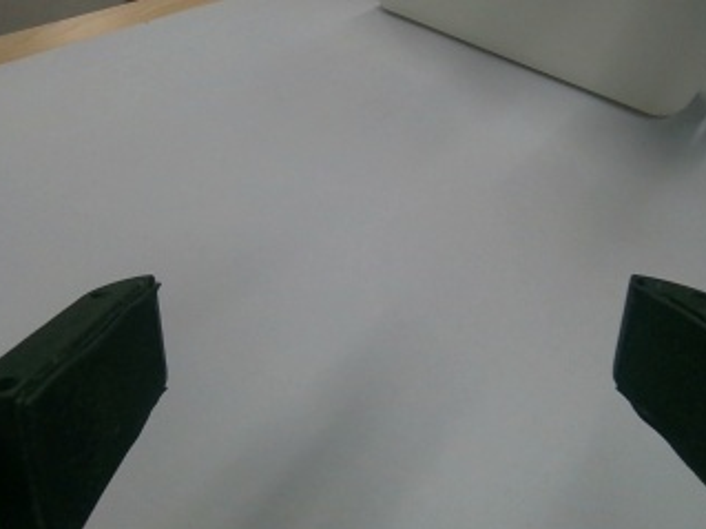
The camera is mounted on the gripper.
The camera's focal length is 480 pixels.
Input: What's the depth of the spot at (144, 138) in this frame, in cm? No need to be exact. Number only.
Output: 28
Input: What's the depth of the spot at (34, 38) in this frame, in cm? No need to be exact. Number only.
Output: 39
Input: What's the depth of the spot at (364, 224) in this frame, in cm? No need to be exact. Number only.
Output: 24
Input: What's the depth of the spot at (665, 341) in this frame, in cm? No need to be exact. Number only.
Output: 8
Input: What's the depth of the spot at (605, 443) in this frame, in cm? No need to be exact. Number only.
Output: 17
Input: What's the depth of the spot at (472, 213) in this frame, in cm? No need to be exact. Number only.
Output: 25
